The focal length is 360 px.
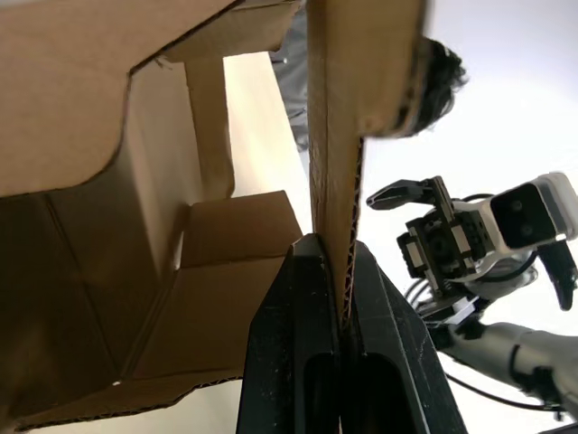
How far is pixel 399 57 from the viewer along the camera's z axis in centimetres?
5.0

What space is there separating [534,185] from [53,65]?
0.262 m

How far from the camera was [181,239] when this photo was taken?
180mm

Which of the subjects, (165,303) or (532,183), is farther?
(532,183)

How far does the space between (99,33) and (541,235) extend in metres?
0.267

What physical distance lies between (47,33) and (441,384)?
0.080 meters

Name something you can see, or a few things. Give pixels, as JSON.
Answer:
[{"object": "cardboard panel", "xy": [361, 100]}]

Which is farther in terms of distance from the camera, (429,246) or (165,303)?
(429,246)

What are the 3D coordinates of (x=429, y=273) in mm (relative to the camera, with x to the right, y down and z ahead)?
(102, 42, 257)

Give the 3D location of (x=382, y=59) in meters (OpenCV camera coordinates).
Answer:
(0.014, -0.023, 0.052)

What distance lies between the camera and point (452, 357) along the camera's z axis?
39.5cm

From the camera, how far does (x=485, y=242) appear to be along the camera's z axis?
0.246 meters

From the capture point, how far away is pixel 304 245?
83 millimetres

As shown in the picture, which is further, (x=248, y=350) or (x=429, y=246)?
(x=429, y=246)

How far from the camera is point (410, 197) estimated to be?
287 mm

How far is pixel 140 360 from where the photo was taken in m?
0.111

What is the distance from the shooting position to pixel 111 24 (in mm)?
50

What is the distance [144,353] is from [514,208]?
239 mm
